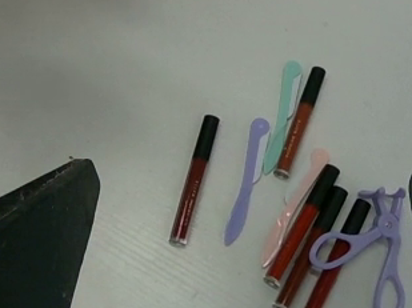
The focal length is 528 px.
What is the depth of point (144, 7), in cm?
46.7
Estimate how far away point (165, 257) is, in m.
0.380
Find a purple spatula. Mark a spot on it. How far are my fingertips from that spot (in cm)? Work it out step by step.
Where the fingertips would meet: at (249, 171), depth ≈ 14.9 cm
Purple spatula: at (247, 182), depth ≈ 41.1 cm
Forward = object depth - fingertip depth = 41.1 - 14.9 = 26.2 cm
Right of the fingertips ≈ -0.2 cm
Down from the fingertips ≈ 4.5 cm
Straight-line distance = sqrt(forward^2 + right^2 + down^2) = sqrt(26.2^2 + (-0.2)^2 + 4.5^2) = 26.6 cm
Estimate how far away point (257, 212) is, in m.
0.403
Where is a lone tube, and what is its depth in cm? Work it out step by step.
Location: (191, 182)
Edge pixels: (176, 244), (212, 116)
Size in the image = sqrt((212 - 176)^2 + (244 - 116)^2) = 133 px
Physical size ≈ 10.2 cm
Distance from the camera = focal length * physical size / size in the image = 528 * 10.2 / 133 = 40.5 cm
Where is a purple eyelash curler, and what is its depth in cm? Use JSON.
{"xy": [385, 231], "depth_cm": 39.6}
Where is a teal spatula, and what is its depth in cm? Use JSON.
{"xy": [283, 98], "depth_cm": 44.6}
